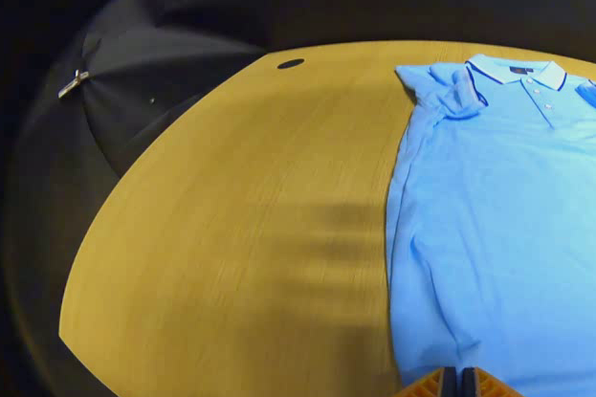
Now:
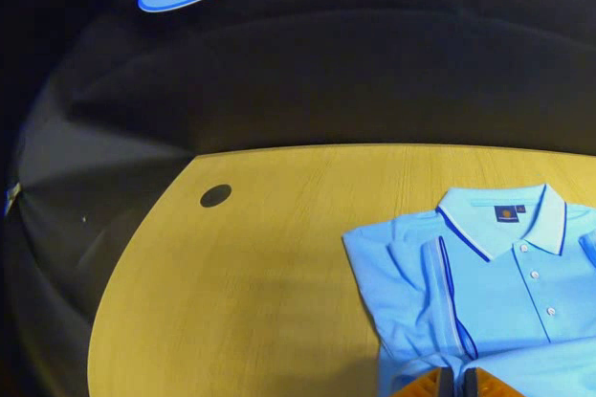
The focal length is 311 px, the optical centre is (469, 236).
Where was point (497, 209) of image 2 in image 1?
[512, 67]
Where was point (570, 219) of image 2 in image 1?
[569, 77]
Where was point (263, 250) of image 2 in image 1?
[334, 80]
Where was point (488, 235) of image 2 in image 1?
[503, 74]
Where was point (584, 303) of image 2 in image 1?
[575, 113]
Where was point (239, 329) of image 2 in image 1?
[305, 110]
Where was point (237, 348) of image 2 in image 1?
[300, 118]
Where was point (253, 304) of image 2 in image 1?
[322, 100]
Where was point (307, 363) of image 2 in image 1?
[357, 118]
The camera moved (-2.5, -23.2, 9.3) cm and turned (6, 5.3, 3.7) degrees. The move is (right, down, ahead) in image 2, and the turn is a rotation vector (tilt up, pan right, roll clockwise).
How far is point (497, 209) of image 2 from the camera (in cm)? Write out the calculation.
In image 1: (512, 67)
Lens distortion: too large to triangulate
Depth by eye ~ 39.4 cm
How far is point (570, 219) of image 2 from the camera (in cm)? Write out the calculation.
In image 1: (569, 77)
Lens distortion: too large to triangulate
Depth by eye ~ 39.9 cm
